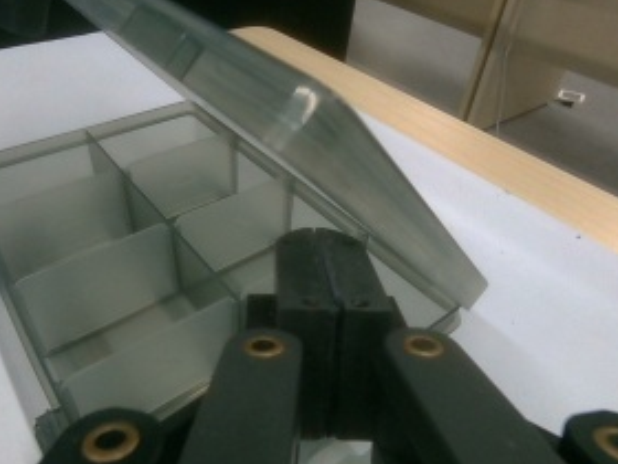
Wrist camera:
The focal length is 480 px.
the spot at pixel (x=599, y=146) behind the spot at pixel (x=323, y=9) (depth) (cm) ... 58.9
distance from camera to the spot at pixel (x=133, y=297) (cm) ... 19.5
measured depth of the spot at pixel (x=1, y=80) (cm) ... 36.5
